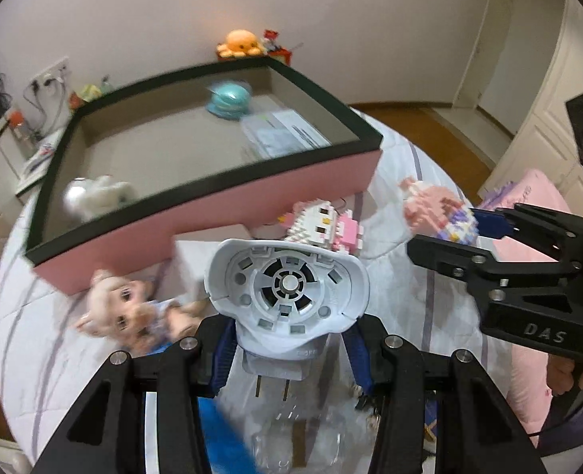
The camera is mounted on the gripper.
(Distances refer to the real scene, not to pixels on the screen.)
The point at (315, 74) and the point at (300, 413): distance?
Around 167.0cm
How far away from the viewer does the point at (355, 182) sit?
Around 20.0cm
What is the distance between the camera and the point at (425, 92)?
Around 189.8cm
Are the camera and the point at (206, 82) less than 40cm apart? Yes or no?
Yes
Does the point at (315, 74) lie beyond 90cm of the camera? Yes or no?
Yes
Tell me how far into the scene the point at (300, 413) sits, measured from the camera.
Around 11.5cm
